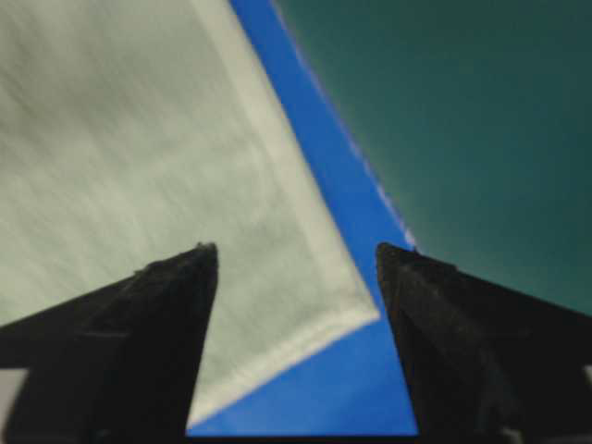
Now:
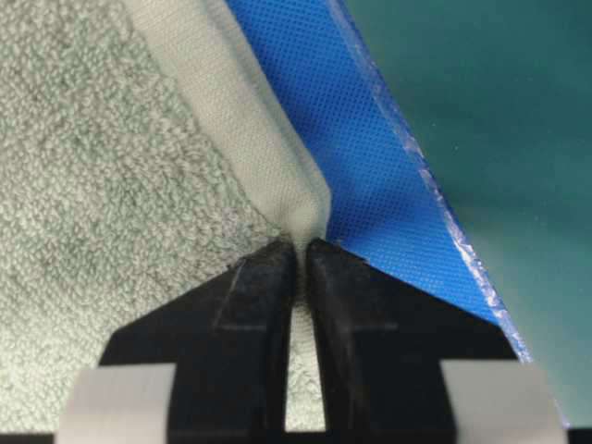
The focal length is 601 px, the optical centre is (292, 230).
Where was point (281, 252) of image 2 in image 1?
on the gripper
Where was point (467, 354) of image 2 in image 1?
on the gripper
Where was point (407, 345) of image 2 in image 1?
on the gripper
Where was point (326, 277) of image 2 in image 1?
on the gripper
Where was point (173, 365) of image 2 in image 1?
on the gripper
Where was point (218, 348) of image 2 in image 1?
on the gripper
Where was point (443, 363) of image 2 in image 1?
on the gripper
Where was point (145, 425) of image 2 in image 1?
on the gripper
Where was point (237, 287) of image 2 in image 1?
on the gripper
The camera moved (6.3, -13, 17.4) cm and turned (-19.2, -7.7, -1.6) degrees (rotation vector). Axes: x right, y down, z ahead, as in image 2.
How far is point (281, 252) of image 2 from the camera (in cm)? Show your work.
Same point in image 1: it moves with the camera, so can't triangulate
Depth by eye ≈ 13.9 cm
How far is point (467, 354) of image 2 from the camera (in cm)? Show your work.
Same point in image 1: it moves with the camera, so can't triangulate
Depth by eye ≈ 8.2 cm
